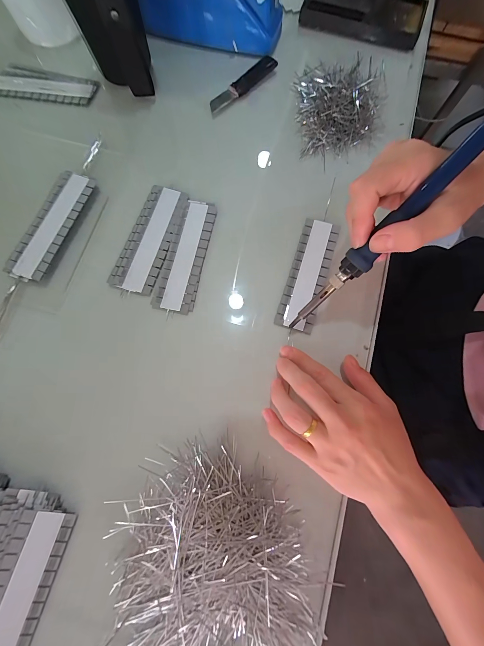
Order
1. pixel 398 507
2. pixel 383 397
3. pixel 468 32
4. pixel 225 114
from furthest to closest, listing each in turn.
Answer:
pixel 468 32, pixel 225 114, pixel 383 397, pixel 398 507

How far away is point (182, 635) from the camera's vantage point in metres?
0.20

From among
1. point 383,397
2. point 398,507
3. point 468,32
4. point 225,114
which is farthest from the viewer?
point 468,32

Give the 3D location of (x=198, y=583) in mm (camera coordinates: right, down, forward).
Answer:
(-34, 202, 208)

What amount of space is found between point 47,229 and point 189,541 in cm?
32.5

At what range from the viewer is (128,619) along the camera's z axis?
208mm

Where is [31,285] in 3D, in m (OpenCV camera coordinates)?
(-0.215, -0.038, 0.274)

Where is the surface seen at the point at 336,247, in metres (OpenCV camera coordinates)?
(0.102, -0.082, 0.289)

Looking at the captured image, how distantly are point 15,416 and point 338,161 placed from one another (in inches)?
17.15

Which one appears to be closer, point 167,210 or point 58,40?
point 167,210

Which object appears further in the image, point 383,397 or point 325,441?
point 383,397

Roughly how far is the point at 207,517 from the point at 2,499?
0.17m

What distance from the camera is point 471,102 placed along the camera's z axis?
1.19 m

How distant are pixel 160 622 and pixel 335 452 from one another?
7.38 inches

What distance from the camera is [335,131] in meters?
0.32

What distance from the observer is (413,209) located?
19.1 centimetres

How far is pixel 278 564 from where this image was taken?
0.21 m

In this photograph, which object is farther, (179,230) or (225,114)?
(225,114)

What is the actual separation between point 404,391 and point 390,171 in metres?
0.26

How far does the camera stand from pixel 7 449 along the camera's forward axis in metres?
0.24

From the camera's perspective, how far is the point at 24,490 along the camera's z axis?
8.77 inches

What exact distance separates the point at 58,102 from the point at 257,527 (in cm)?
52.1

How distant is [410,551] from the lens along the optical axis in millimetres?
201
